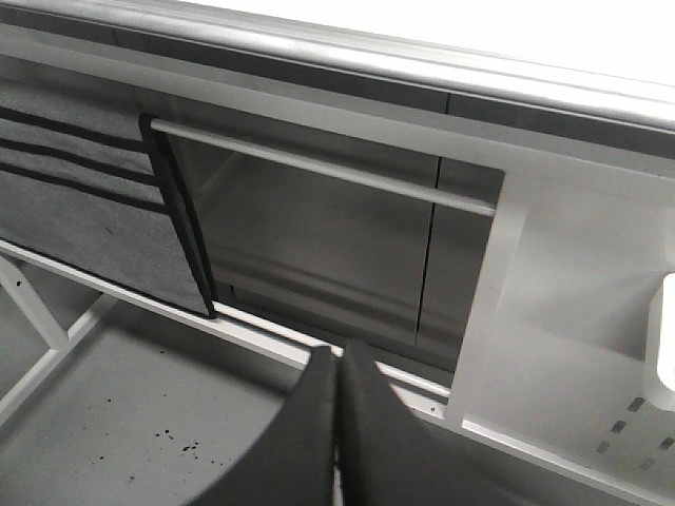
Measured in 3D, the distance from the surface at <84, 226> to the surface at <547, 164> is 521 millimetres.
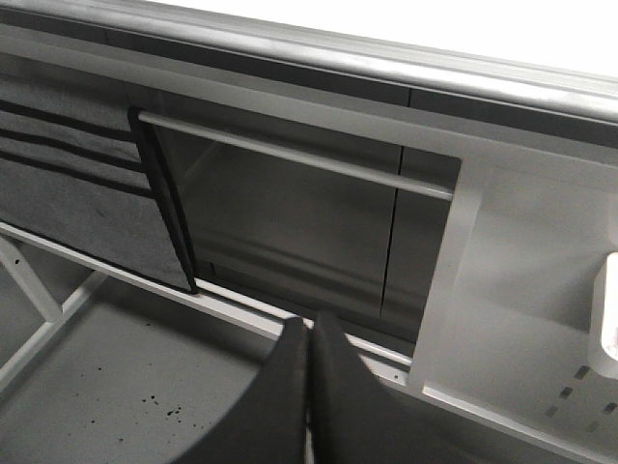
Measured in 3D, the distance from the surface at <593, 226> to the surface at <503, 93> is 139 millimetres.
